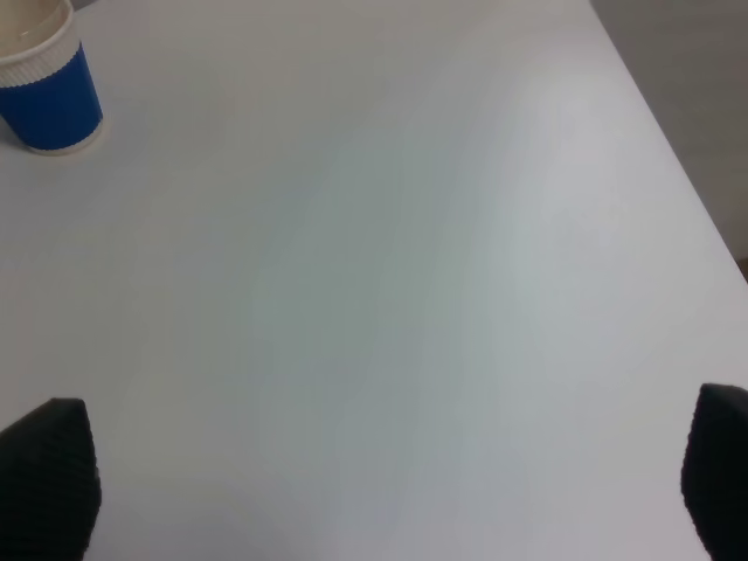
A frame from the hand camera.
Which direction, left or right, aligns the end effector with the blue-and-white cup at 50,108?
left

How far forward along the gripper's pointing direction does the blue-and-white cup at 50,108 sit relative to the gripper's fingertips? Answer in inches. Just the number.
13.8

